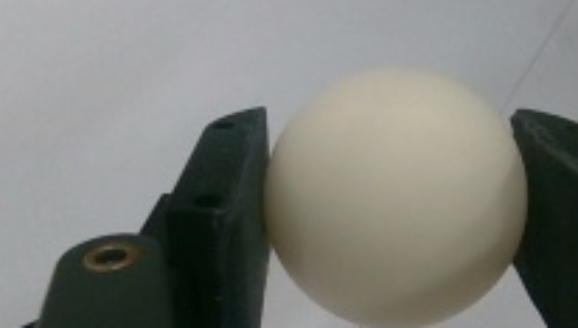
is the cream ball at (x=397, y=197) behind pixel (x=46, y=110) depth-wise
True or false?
false
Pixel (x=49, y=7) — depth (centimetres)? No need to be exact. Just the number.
24
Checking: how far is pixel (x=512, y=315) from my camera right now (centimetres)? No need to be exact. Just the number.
18
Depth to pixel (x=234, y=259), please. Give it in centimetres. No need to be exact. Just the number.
8
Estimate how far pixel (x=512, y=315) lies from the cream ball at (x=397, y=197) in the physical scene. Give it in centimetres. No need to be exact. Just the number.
12
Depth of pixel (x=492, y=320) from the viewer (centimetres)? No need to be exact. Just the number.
18
